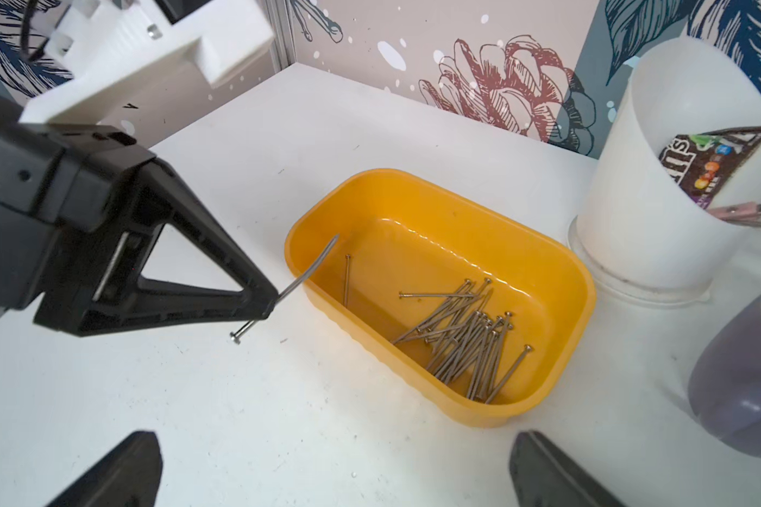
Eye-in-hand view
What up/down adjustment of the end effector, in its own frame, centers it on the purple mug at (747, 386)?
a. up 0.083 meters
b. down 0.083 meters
b.
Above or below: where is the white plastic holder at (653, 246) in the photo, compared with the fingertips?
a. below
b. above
b.
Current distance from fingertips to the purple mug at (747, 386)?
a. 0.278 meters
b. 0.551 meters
a.
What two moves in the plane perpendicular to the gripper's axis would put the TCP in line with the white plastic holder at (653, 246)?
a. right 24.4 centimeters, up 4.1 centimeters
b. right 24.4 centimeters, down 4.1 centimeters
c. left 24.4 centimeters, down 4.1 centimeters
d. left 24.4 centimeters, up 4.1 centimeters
b.
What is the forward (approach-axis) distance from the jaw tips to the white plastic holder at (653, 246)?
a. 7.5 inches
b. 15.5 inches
a.
